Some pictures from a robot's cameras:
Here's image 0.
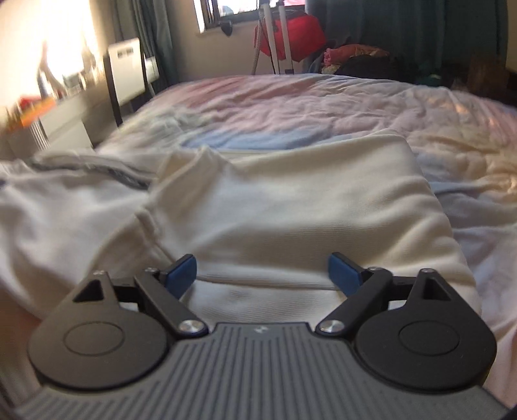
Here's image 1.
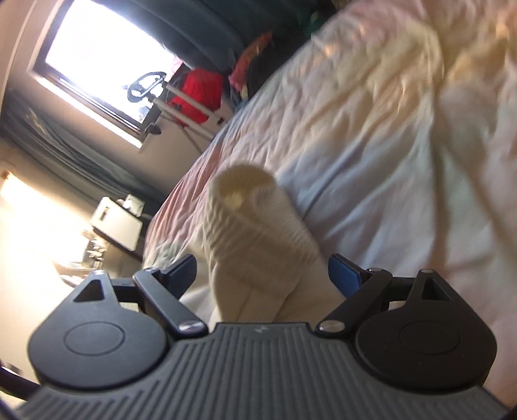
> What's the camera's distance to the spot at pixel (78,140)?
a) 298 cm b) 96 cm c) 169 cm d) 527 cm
c
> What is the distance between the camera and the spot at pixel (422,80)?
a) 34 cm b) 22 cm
b
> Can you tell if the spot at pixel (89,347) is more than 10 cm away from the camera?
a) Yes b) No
b
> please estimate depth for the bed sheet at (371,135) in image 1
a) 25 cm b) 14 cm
a
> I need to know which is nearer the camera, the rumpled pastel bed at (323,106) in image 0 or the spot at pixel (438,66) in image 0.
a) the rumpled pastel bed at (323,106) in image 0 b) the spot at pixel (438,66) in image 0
a
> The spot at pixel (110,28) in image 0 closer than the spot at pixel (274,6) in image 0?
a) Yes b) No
b
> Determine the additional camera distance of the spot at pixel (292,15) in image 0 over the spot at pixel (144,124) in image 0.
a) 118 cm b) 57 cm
b
